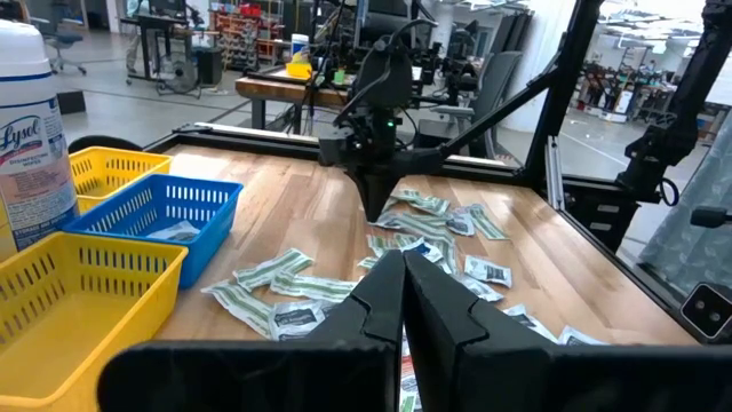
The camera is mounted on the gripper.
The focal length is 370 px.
> Compute the distance between the fingertips and the yellow bin at <89, 285>.
33.3 cm.
> How far must the end effector travel sideways and vertically to aim directly at the pale green-and-white strip packet at <255, 276>?
12.7 cm to the left / 13.9 cm down.
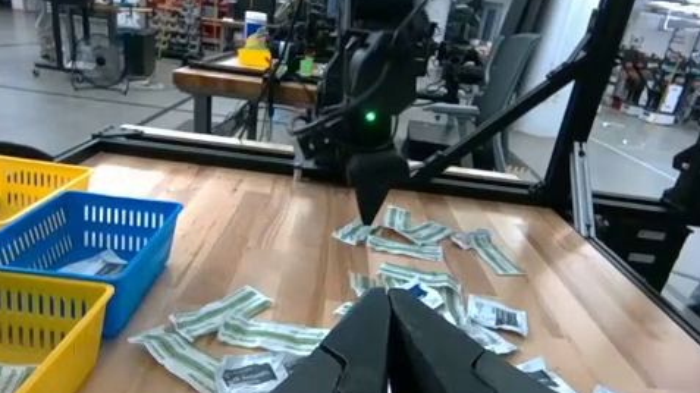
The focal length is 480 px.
> Compute the distance between the fingertips and the pale green-and-white strip packet at <247, 302>.
32.4 cm.
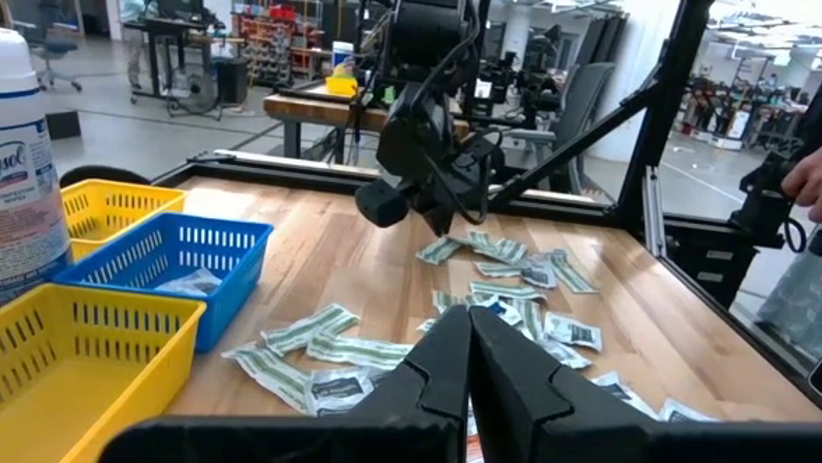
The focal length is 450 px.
> Compute the distance between the fingertips and the pale green-and-white strip packet at <332, 319>.
32.3 cm.
